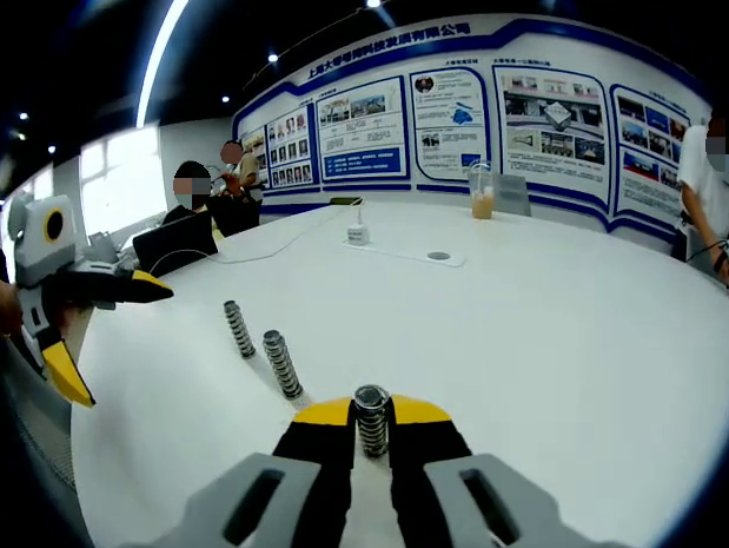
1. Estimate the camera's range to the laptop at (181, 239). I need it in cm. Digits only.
50.4
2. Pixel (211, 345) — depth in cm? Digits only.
22.9
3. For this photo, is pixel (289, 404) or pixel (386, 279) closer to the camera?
pixel (289, 404)
